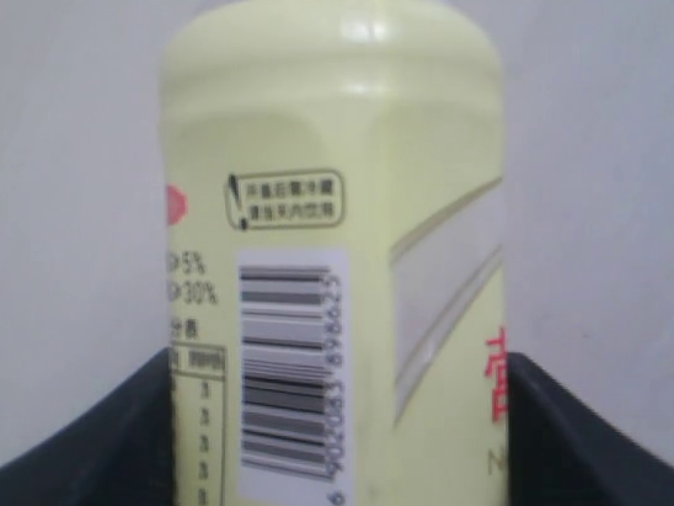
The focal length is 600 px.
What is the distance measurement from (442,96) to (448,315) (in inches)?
1.29

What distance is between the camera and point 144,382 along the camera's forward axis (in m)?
0.100

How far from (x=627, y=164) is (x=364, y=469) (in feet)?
0.470

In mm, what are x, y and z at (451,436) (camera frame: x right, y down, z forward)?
(18, 28, 94)

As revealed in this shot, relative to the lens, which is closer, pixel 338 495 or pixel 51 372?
pixel 338 495

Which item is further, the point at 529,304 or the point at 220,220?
the point at 529,304

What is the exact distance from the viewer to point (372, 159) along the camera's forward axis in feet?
0.274

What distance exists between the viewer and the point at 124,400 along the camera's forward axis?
94 millimetres

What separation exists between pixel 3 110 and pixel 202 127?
7.78 inches

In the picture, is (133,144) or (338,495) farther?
(133,144)

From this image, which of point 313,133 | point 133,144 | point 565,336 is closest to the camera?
point 313,133

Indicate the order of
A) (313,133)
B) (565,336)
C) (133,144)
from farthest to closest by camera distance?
(133,144) → (565,336) → (313,133)

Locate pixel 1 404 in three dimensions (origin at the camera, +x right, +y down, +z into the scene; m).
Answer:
(-0.142, 0.064, 0.263)

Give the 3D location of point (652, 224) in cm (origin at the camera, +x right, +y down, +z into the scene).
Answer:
(9.7, -0.9, 18.7)

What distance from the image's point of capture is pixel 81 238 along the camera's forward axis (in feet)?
0.797

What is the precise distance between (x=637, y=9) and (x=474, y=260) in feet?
0.434

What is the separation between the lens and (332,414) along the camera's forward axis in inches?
3.45

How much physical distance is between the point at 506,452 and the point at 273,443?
4.0cm

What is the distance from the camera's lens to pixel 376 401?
0.088m

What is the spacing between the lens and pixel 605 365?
196 mm

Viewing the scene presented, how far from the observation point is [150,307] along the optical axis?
23.8 centimetres

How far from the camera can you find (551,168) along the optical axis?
0.632 ft
